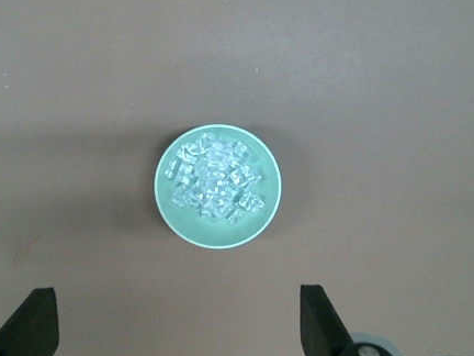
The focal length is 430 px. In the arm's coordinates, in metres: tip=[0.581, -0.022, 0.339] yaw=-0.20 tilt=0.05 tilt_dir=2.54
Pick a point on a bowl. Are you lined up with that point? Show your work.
Bowl: at (205, 232)
Spot straight below the gripper: (207, 167)
Error right in the image ≈ -0.003 m
Error up in the image ≈ -0.074 m
Image right, in the arm's axes = (cos(yaw), sin(yaw)) = (cos(-0.20), sin(-0.20)) = (0.980, -0.199)
Image up, in the arm's axes = (-sin(yaw), cos(yaw)) = (0.199, 0.980)
Move = error right * image right + error up * image up = -0.003 * (0.980, -0.199) + (-0.074) * (0.199, 0.980) = (-0.018, -0.072) m
Target = tip + move = (0.581, -0.022) + (-0.018, -0.072) = (0.563, -0.094) m
Distance to move = sqrt((-0.018)^2 + (-0.072)^2) = 0.074 m
Lined up (within 0.02 m)? 0.074 >= 0.02, so no
